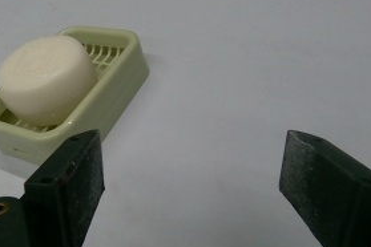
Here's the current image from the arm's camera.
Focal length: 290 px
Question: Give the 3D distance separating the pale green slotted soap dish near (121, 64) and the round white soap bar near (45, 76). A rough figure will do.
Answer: 54 mm

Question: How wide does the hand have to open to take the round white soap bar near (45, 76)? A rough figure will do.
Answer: 63 mm

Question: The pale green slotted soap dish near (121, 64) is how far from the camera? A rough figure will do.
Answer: 209 mm

